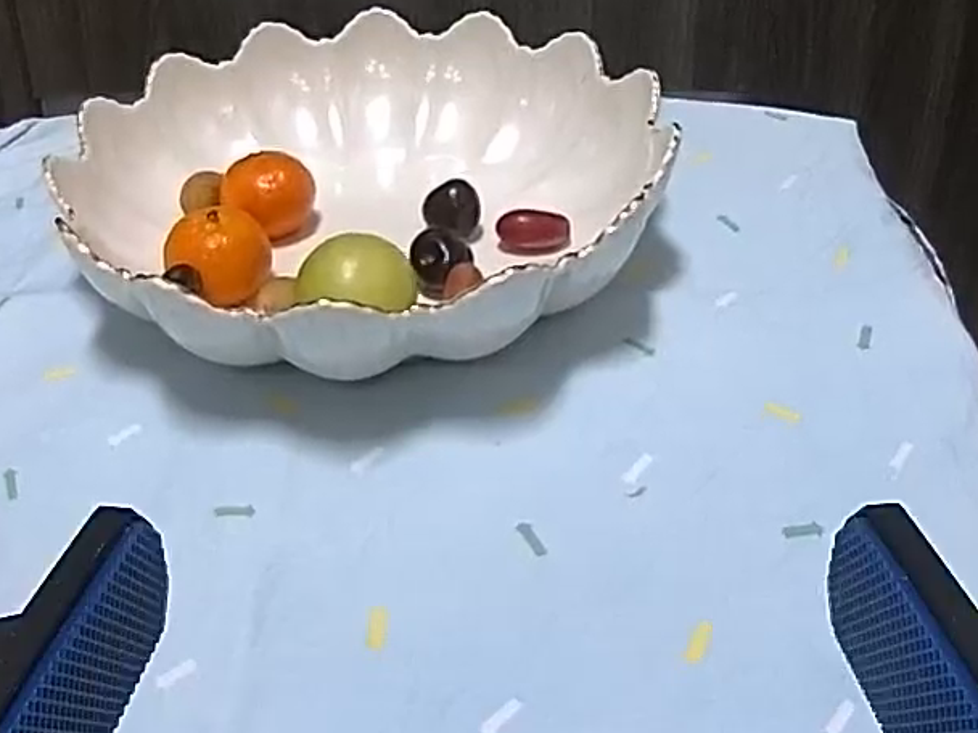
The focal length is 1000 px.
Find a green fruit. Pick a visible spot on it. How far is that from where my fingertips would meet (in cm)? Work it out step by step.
Where the fingertips would meet: at (505, 520), depth ≈ 12.9 cm
Green fruit: at (351, 267), depth ≈ 37.4 cm
Forward = object depth - fingertip depth = 37.4 - 12.9 = 24.5 cm
Right of the fingertips ≈ -5.6 cm
Down from the fingertips ≈ -2.9 cm
Distance = sqrt(forward^2 + right^2 + down^2) = sqrt(24.5^2 + (-5.6)^2 + (-2.9)^2) = 25.3 cm
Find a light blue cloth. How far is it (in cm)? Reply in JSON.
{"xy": [583, 529], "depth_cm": 32.0}
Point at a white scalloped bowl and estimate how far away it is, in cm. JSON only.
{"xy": [386, 108], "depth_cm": 54.3}
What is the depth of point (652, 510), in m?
0.325
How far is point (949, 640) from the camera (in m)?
0.083
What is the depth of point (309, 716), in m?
0.256
